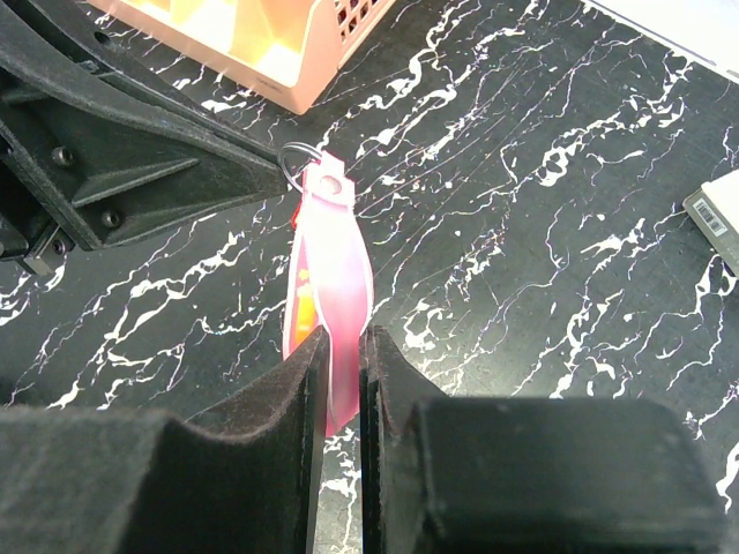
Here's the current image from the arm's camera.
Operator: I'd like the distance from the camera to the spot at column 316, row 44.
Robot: About 0.413m from the camera.
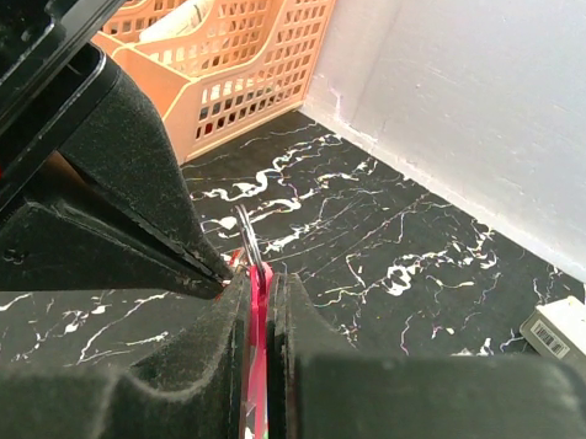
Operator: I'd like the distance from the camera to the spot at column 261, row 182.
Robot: About 0.497m from the camera.
